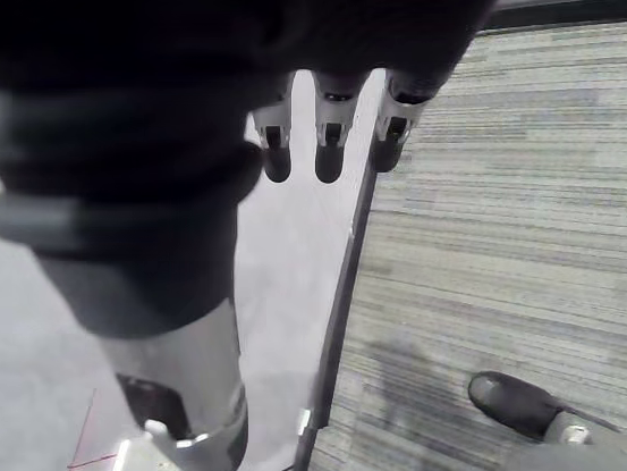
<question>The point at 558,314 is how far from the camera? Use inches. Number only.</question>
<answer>20.3</answer>
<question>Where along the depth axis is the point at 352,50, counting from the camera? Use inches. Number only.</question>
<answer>2.5</answer>
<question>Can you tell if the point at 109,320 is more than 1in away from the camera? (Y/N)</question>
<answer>Y</answer>
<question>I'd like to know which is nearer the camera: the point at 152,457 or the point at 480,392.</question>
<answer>point at 152,457</answer>
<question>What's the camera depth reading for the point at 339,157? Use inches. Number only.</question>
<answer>5.9</answer>
